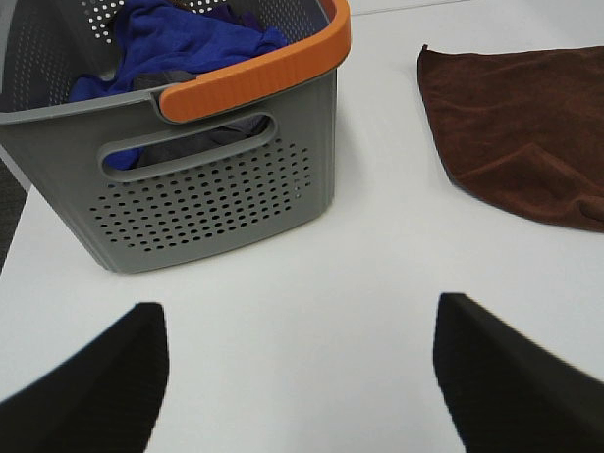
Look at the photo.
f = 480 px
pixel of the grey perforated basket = (x=210, y=178)
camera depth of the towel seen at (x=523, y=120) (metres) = 0.524
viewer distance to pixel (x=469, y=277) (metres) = 0.410
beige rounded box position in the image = Can't see any beige rounded box.
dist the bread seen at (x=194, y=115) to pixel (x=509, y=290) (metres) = Bread not found.
